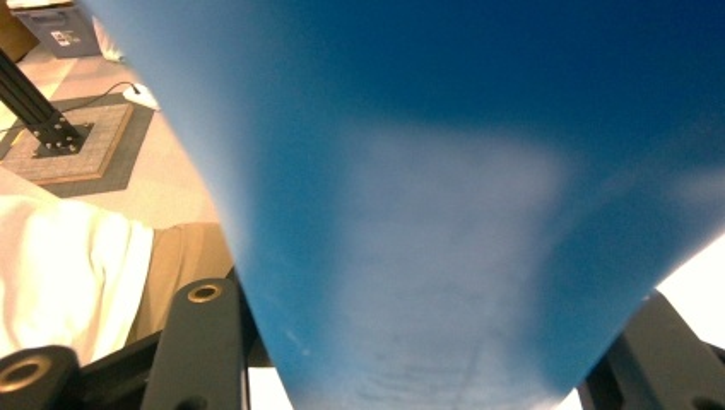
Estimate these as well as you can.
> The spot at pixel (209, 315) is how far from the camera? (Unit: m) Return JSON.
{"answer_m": 0.071}
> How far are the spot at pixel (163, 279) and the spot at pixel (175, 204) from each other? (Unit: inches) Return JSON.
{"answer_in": 35.9}
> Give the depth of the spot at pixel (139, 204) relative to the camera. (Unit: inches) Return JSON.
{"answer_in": 48.2}
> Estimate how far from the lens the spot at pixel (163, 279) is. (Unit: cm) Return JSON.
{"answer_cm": 39.9}
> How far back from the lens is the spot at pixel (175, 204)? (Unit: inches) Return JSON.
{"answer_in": 47.8}
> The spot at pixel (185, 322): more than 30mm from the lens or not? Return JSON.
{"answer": true}
